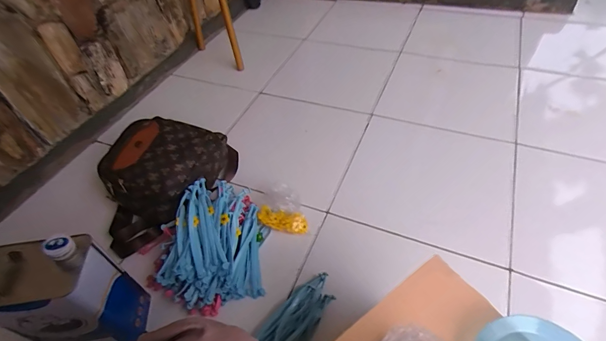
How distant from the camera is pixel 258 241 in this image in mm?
753

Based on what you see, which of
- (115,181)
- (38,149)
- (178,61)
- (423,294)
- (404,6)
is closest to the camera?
(423,294)

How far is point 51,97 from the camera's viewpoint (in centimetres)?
89.9

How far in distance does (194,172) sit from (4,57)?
0.527 meters

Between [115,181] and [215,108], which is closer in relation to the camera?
[115,181]

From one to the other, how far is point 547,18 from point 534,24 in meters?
0.050

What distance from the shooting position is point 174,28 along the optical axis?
1224 mm

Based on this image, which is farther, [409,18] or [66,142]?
[409,18]

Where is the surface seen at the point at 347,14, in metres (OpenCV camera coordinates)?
(0.185, -0.650, 1.423)

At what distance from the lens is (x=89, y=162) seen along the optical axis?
0.982 metres

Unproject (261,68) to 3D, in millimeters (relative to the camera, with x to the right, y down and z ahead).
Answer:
(-150, -369, 1218)

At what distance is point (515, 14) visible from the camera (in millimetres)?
1330

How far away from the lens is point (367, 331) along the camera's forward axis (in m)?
0.411

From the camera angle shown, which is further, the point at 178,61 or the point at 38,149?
the point at 178,61

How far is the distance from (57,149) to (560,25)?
1806mm

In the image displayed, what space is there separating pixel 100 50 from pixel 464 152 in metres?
1.058

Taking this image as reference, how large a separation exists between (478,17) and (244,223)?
1262mm

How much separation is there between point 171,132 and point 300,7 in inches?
39.74

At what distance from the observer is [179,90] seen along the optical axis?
3.831 feet

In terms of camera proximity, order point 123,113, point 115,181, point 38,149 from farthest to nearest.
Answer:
point 123,113, point 38,149, point 115,181

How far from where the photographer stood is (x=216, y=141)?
0.822m

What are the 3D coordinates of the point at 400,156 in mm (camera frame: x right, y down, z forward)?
(258, -37, 908)

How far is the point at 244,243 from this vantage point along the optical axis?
2.336 feet
